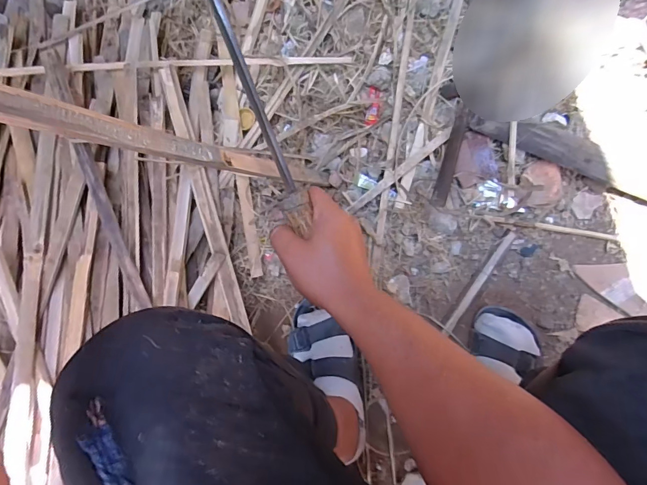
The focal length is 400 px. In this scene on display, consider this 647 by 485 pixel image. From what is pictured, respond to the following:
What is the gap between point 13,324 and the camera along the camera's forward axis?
632 mm

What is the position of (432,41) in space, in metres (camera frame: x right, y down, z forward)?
(0.186, -0.342, 0.675)

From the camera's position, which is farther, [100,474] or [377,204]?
[377,204]

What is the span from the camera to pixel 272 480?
1.049ft

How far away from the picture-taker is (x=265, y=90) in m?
0.734

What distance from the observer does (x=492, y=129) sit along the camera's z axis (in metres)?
0.615

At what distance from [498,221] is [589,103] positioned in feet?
0.781

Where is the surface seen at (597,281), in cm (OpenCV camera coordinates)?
(42.4, 6.0, 60.6)

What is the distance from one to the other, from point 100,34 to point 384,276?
676 mm

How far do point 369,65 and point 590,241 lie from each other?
459 millimetres

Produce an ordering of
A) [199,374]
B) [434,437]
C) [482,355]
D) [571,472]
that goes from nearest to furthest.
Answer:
[571,472]
[434,437]
[199,374]
[482,355]

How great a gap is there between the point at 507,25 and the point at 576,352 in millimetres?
539

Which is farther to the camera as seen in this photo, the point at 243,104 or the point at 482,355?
the point at 243,104

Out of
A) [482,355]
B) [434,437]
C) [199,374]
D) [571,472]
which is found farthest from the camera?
[482,355]

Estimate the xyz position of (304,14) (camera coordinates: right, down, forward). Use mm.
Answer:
(-33, -402, 707)

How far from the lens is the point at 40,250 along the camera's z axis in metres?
0.646

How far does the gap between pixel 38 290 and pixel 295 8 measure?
0.630m

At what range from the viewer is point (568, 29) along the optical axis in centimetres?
59.5

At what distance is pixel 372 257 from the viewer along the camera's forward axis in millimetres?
653

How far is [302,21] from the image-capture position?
70.4 cm

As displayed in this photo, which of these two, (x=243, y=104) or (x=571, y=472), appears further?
(x=243, y=104)

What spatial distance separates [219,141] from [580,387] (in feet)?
2.017

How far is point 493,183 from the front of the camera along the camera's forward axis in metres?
0.628
